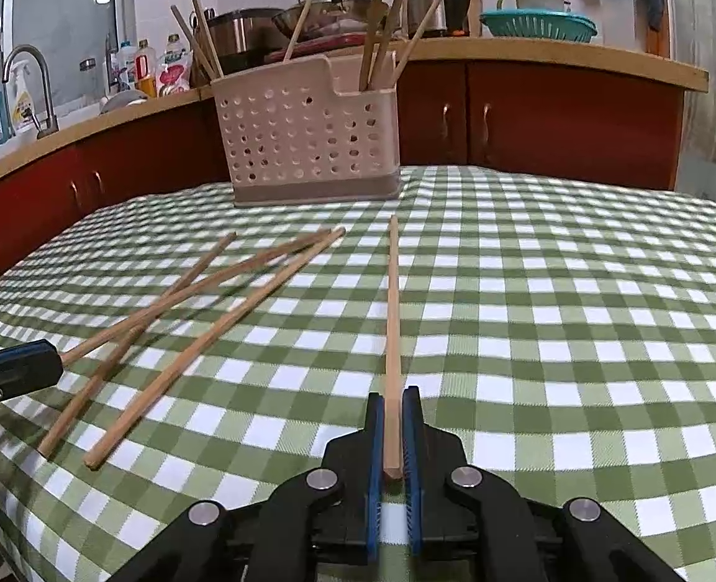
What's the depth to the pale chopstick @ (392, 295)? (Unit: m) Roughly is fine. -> 0.20 m.
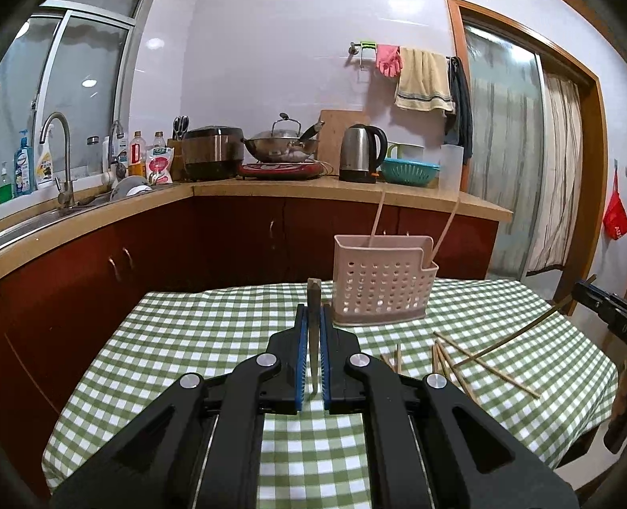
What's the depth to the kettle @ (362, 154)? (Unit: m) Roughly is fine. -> 0.86 m.
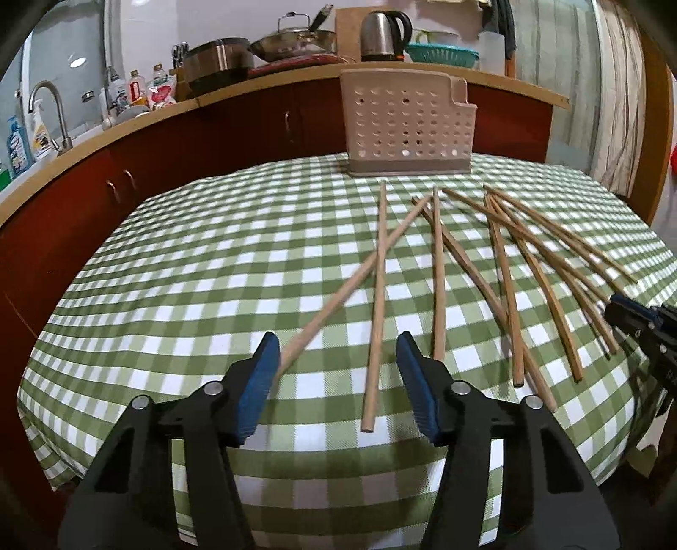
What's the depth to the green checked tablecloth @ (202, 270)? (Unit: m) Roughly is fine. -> 0.21 m.
